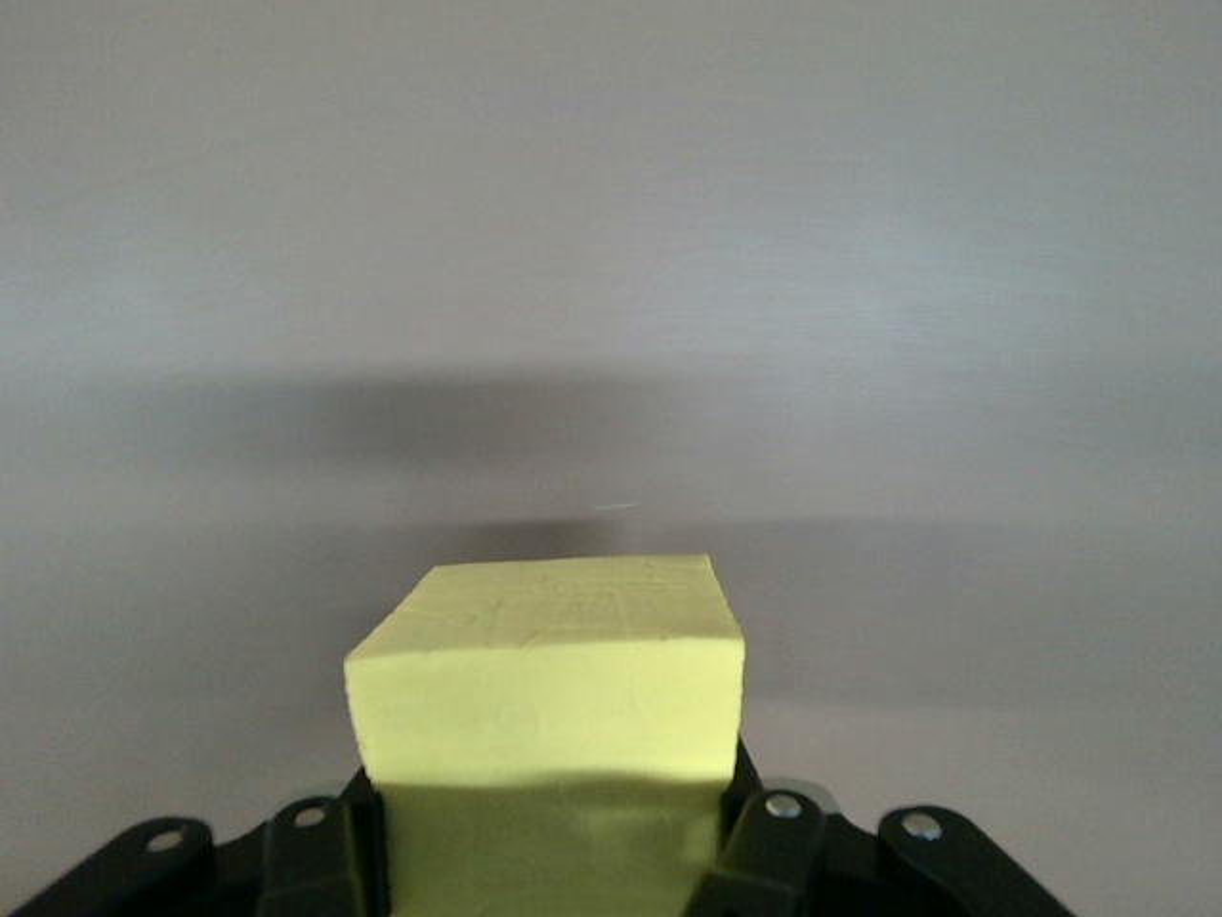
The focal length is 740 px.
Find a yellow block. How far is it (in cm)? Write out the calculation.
Position in the image: (545, 705)
Edges: (358, 736), (736, 736)
Span in pixels = 736 - 358 = 378 px
Real span ~ 6.2 cm
Distance = focal length * real span / span in pixels = 740 * 6.2 / 378 = 12.1 cm
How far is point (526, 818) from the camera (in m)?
0.123
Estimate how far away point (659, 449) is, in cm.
24.2
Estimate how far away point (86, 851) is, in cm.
27.0
